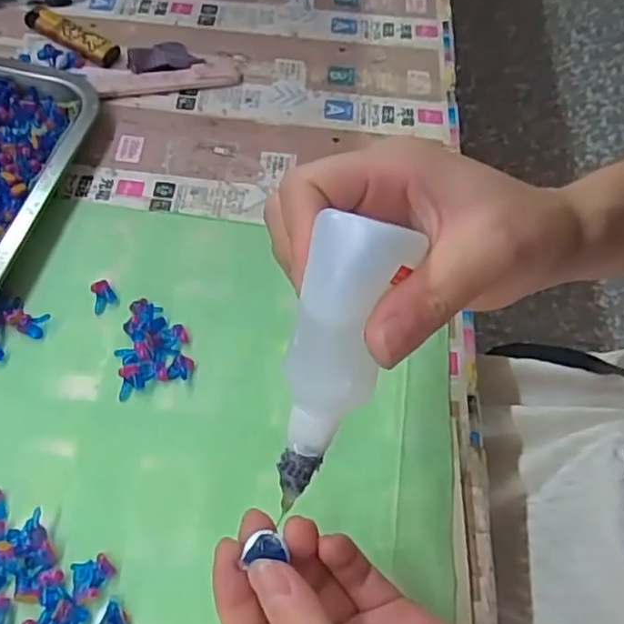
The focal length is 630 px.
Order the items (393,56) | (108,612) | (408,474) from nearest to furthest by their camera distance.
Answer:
(108,612), (408,474), (393,56)

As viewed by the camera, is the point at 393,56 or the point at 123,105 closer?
the point at 123,105

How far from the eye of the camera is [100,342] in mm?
326

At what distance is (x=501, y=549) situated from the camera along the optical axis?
1.238 feet

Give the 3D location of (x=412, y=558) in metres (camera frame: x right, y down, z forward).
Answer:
(0.043, 0.111, 0.292)

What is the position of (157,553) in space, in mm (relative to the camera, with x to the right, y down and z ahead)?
(-70, 108, 275)

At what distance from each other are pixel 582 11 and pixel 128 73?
183.3cm

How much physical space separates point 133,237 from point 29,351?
0.094 metres

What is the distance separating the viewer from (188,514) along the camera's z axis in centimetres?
28.5

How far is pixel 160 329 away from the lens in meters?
0.331

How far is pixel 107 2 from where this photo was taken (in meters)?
0.487

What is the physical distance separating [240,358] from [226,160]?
0.148 m

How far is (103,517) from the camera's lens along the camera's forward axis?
27.8 centimetres

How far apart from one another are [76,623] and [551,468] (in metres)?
0.279

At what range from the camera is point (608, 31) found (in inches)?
73.54

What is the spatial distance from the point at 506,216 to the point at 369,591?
0.477 ft

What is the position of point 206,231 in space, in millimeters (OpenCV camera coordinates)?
(-65, -49, 377)

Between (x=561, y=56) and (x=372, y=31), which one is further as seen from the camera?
(x=561, y=56)

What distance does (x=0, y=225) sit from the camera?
34.7 centimetres

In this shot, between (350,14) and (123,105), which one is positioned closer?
(123,105)

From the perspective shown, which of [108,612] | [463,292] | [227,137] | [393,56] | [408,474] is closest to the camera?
[463,292]

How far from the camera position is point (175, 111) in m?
0.430
